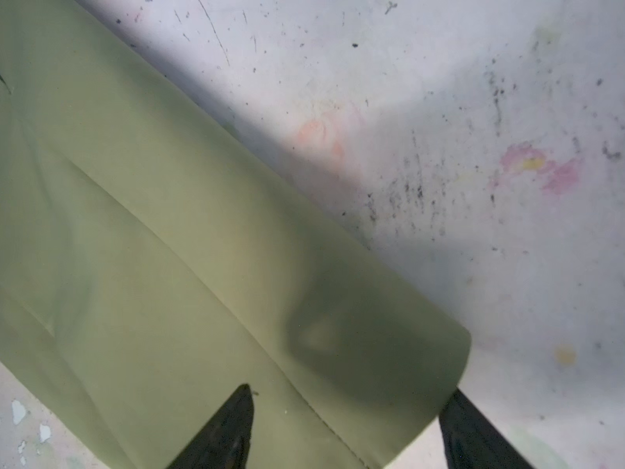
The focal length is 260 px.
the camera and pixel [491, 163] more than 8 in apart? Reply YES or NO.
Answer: NO
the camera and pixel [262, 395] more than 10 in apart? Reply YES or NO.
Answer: NO
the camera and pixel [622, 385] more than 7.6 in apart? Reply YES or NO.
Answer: NO
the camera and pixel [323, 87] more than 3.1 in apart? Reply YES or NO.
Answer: YES
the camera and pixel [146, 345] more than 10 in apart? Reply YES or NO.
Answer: NO
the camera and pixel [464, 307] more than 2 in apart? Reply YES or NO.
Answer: YES
